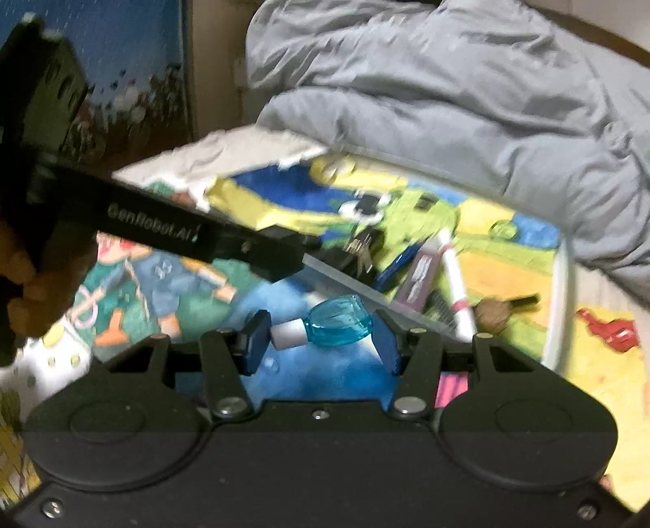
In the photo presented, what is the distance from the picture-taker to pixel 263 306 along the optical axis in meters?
0.23

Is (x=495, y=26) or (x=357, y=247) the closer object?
(x=357, y=247)

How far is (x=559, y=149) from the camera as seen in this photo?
28.1cm

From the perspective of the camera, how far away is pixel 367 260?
250mm

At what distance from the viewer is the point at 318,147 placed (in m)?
0.55

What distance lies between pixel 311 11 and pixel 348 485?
86.4 centimetres

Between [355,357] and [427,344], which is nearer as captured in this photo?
[427,344]

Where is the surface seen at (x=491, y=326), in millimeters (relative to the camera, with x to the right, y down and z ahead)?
(117, 55, 183)

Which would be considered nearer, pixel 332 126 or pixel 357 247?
pixel 357 247

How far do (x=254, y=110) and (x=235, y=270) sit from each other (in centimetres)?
104.9

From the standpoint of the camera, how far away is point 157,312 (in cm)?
21.6

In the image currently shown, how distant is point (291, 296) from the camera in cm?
23.8

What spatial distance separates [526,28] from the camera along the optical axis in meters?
0.37

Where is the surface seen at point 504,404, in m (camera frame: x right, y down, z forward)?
(0.039, 0.034, 0.050)

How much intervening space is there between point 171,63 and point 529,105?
109.2 cm

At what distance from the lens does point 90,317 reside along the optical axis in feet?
0.65

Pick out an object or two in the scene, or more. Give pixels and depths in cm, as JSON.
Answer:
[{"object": "small blue bottle", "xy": [339, 325], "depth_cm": 12.9}]

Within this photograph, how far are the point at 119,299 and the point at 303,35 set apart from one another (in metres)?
0.71
